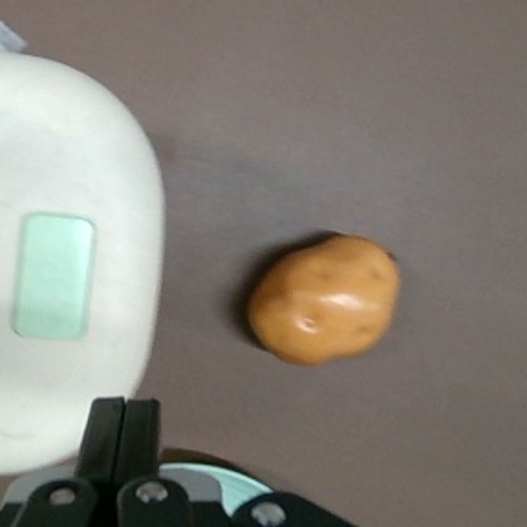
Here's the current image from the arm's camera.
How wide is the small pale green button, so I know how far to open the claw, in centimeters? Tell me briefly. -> It measures about 2.5 centimeters.
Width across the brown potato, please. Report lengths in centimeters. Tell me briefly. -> About 8.9 centimeters.
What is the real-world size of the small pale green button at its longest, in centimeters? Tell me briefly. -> It's 4.4 centimeters long.
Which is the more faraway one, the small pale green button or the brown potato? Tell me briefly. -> The brown potato.
